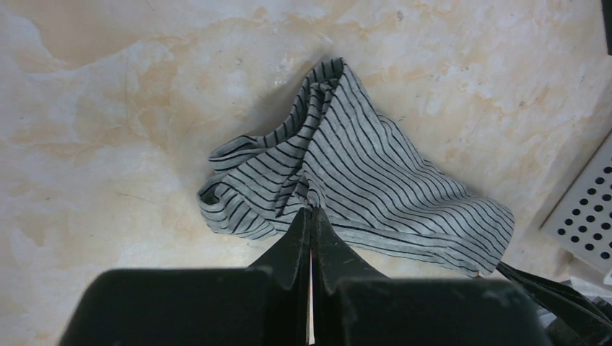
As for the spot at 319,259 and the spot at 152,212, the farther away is the spot at 152,212.
